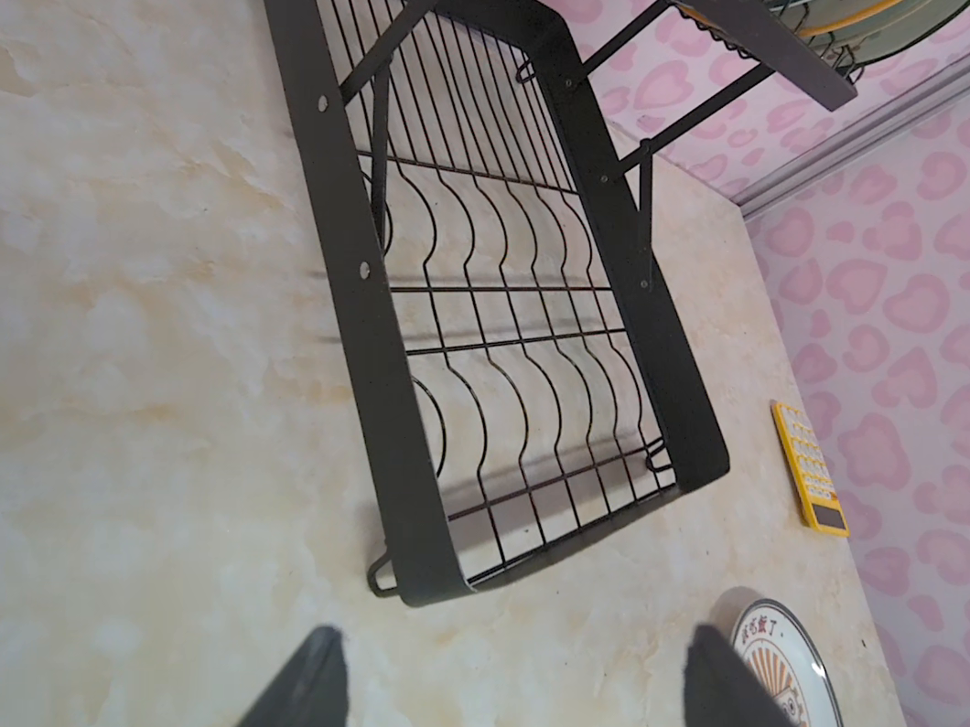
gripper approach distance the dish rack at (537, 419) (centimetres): 29.2
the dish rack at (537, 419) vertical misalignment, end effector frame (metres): 0.169 down
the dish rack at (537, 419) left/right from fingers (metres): 0.022 right
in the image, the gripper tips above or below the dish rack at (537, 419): below
